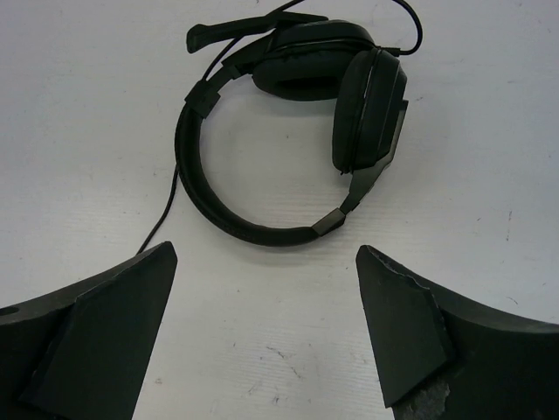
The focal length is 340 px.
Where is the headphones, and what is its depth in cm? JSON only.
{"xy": [315, 57], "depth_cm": 23.9}
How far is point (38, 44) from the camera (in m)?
0.356
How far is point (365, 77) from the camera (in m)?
0.224
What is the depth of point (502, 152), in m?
0.278
